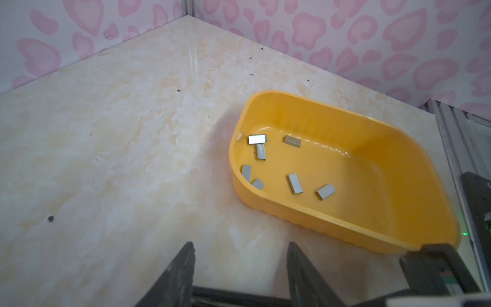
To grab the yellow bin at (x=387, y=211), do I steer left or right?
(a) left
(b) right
b
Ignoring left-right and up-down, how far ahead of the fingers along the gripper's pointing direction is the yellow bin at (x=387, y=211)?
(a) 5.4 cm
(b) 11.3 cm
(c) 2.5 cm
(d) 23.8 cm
b
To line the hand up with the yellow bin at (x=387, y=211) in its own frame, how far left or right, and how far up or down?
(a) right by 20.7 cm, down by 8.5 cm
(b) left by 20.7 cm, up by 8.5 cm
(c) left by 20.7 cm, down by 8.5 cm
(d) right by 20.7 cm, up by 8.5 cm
a
